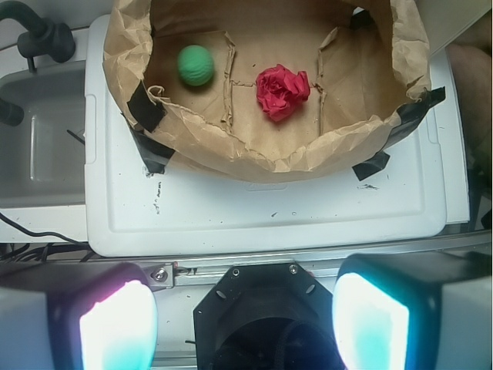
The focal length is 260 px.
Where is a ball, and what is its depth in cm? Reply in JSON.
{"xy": [196, 65], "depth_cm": 28.1}
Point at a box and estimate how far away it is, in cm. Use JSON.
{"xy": [254, 161], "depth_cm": 16.1}
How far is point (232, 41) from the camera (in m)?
0.302
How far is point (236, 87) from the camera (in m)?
0.300
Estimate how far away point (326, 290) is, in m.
0.265
